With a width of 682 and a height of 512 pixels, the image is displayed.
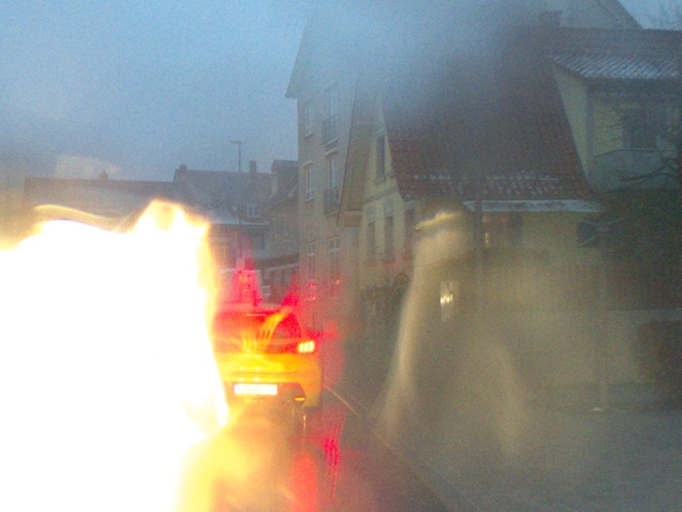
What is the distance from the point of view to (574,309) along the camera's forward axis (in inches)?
731

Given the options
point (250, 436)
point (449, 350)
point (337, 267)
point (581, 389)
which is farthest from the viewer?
point (337, 267)

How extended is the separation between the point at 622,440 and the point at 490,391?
689 centimetres

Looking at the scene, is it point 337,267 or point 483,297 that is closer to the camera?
point 483,297

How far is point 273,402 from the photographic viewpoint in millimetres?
12939

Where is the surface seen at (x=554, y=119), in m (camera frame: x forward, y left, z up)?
(32.43, -6.04, 3.68)

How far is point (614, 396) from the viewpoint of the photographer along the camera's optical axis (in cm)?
1621

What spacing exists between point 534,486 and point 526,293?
993cm

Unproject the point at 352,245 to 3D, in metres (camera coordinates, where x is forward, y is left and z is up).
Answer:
(44.07, -0.44, 0.39)

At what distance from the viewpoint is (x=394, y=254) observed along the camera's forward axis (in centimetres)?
3394

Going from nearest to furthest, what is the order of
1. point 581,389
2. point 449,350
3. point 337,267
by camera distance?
point 581,389 < point 449,350 < point 337,267

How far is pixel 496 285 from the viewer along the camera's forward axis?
60.5ft

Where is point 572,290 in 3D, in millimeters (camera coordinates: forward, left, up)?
(18716, -3796, -543)

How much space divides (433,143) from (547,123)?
363cm

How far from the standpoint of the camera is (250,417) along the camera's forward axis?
1288 centimetres

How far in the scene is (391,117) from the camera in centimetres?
3157

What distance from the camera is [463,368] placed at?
2045cm

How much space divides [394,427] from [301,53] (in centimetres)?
3790

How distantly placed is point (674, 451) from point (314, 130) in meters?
39.6

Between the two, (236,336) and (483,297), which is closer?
(236,336)

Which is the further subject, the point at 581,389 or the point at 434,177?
the point at 434,177

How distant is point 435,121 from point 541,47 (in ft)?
16.1

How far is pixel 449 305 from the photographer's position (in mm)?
19248
